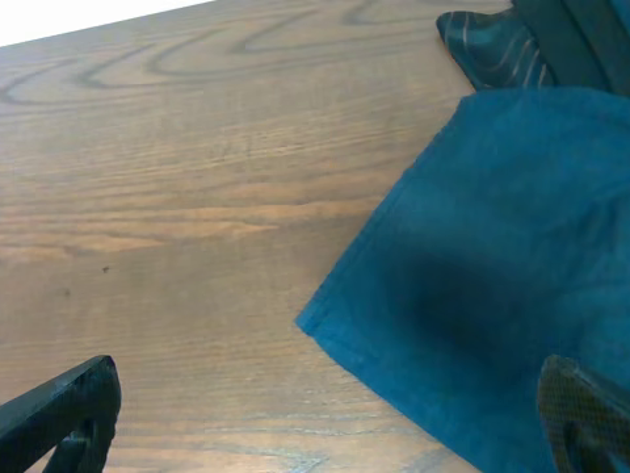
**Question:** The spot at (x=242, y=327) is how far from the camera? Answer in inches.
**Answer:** 13

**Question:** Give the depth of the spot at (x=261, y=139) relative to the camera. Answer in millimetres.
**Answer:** 416

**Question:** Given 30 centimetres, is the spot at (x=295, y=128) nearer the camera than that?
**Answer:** No.

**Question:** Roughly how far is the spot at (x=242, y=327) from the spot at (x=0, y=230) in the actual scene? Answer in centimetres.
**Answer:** 28

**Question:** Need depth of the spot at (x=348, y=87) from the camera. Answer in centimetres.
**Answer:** 42

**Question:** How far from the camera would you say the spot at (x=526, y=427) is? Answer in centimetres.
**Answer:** 26

